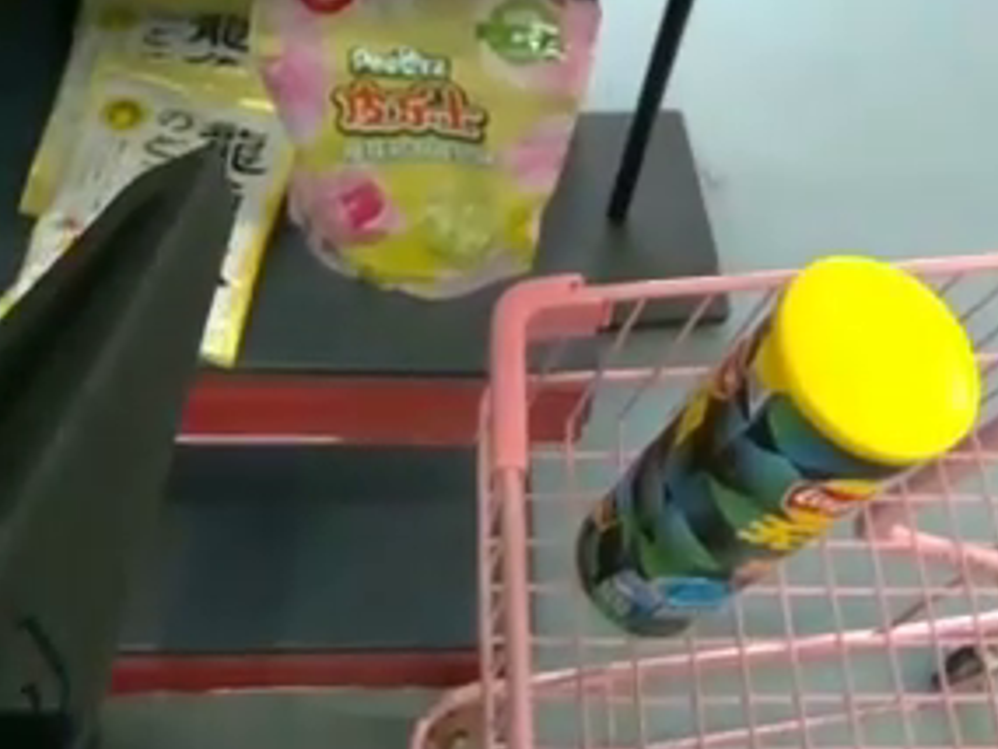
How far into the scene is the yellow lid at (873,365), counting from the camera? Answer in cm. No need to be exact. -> About 35 cm.
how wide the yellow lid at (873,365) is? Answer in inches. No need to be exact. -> About 3 in.
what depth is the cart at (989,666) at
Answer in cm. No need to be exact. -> About 102 cm.
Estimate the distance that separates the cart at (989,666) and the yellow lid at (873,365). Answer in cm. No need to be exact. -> About 81 cm.
